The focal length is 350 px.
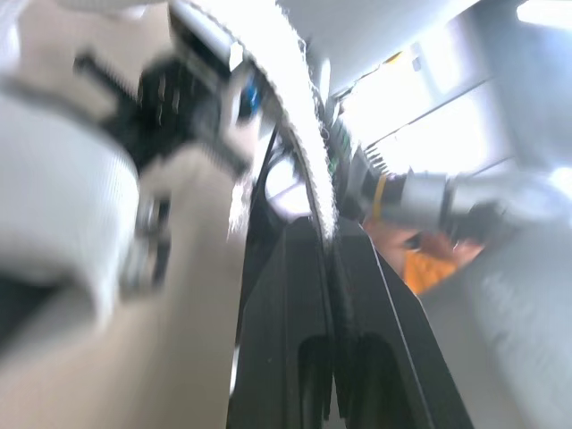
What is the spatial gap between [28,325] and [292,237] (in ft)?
0.448

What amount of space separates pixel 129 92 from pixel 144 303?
0.432 feet

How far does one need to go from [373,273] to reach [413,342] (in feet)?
0.047

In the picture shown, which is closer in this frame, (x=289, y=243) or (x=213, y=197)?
(x=289, y=243)

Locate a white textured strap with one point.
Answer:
[300,134]

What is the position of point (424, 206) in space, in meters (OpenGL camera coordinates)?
(0.153, 0.007, -0.397)

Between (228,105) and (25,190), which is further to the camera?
(228,105)

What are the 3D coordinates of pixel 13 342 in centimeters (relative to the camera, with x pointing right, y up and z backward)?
(-11.1, -5.3, -14.0)

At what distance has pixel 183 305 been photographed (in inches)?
9.68

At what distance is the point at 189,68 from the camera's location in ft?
0.693

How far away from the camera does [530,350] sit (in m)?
0.258

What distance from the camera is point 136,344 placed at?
0.645ft

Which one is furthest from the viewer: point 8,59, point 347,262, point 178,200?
point 178,200

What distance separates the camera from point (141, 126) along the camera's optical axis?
20.9 cm

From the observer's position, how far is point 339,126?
1.078ft

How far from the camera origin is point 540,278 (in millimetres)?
292

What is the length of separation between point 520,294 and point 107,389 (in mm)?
308

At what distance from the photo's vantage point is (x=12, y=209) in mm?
126
